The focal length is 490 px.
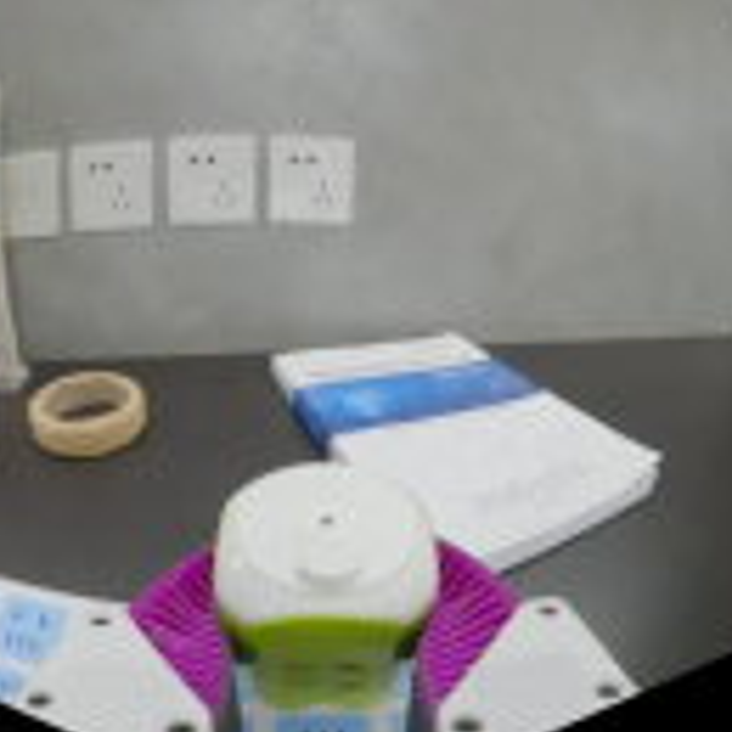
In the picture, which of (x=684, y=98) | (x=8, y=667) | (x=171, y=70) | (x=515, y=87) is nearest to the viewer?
(x=8, y=667)

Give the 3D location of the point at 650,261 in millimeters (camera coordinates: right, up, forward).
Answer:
(438, 150, 647)

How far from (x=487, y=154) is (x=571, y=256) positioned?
0.183 m

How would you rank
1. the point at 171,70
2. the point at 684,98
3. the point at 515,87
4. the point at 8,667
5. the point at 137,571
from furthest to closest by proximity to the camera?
the point at 684,98 → the point at 515,87 → the point at 171,70 → the point at 137,571 → the point at 8,667

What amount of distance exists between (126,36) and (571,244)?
1.927 ft

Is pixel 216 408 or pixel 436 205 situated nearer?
pixel 216 408

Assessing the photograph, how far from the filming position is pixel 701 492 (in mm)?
323

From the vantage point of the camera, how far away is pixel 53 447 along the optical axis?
329 mm

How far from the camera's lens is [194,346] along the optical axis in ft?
1.725

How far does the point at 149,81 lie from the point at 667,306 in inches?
31.05

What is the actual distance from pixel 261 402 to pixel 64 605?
277mm

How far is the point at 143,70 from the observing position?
39.7 cm

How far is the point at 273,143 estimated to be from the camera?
1.513ft

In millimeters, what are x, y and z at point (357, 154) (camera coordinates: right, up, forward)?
(-5, 223, 490)

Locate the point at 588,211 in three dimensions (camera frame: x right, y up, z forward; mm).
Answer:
(302, 200, 588)

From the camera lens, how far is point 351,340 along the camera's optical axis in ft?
1.870

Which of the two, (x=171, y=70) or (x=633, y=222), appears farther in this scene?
(x=633, y=222)

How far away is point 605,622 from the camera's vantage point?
0.722 ft

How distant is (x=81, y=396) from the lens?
0.396 metres

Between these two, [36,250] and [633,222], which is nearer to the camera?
[36,250]

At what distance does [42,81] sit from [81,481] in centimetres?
41.1

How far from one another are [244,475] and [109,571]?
124 mm

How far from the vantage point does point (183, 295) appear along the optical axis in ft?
1.642
